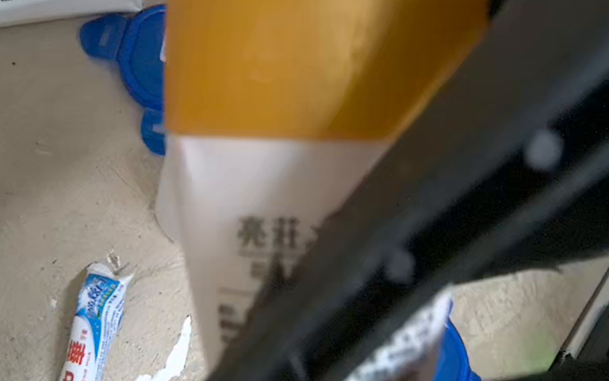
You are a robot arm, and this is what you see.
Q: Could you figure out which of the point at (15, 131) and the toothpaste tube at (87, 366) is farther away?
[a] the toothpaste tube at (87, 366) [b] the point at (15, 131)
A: [b] the point at (15, 131)
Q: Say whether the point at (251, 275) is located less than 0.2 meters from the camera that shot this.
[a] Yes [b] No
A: [a] Yes
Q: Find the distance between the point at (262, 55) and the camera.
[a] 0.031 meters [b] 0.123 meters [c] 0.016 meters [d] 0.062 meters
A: [d] 0.062 meters
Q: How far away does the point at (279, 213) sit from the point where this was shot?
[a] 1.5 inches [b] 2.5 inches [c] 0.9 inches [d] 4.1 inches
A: [b] 2.5 inches
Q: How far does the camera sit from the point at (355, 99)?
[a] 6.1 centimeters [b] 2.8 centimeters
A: [a] 6.1 centimeters
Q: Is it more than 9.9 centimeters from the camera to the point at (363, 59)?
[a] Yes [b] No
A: [b] No
